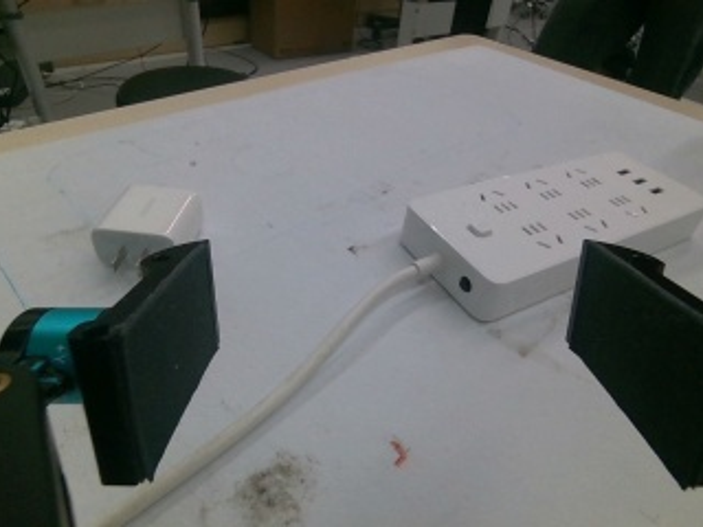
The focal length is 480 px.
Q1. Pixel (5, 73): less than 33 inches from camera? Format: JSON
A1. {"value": false}

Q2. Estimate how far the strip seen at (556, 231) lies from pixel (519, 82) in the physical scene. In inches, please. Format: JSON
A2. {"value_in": 14.9}

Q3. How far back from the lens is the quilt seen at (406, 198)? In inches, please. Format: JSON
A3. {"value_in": null}

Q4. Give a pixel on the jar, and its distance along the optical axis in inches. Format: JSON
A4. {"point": null, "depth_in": null}

